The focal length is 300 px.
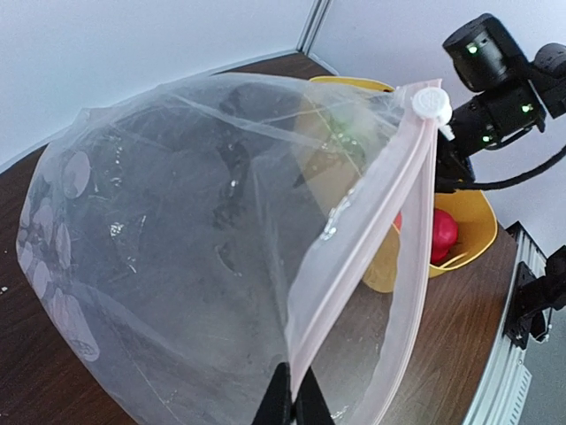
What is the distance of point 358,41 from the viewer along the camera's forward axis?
0.601 meters

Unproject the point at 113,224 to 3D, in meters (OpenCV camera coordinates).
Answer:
(-0.200, 0.003, 0.298)

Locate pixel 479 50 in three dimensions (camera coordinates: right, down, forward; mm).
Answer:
(174, -157, 203)

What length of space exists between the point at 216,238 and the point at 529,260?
0.667 metres

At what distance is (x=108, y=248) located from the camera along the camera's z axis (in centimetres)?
28.6

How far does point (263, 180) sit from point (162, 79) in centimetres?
32.3

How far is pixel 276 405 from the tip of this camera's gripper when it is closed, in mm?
27

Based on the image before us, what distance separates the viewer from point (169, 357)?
0.826 ft

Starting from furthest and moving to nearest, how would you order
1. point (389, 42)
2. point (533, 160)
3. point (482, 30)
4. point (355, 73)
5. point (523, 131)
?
point (355, 73)
point (389, 42)
point (533, 160)
point (523, 131)
point (482, 30)

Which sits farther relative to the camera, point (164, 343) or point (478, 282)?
point (478, 282)

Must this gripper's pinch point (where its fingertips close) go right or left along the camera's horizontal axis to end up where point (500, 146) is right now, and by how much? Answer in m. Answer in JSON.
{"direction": "right", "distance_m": 0.226}

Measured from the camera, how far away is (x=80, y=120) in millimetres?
373

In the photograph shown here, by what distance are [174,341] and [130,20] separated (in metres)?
0.432

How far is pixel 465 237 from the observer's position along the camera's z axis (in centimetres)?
38.4

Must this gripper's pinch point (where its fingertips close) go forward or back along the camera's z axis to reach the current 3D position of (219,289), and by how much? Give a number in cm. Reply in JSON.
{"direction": "forward", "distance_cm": 18.5}

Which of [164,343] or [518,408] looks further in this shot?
[518,408]

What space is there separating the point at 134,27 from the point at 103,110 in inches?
5.60

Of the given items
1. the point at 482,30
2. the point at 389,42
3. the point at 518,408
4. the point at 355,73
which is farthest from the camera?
the point at 355,73

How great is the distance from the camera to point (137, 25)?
0.339m

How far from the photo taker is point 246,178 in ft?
1.048

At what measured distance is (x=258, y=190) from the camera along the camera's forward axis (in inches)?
12.24

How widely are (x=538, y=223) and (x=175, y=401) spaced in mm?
776

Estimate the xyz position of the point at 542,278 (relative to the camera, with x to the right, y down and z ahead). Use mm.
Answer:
(461, 104, 402)

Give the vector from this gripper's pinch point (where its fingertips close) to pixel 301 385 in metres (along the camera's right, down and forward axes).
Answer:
(0.002, -0.006, -0.017)

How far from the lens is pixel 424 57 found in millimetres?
528

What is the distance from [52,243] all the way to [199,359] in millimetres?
223

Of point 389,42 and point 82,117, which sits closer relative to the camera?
point 82,117
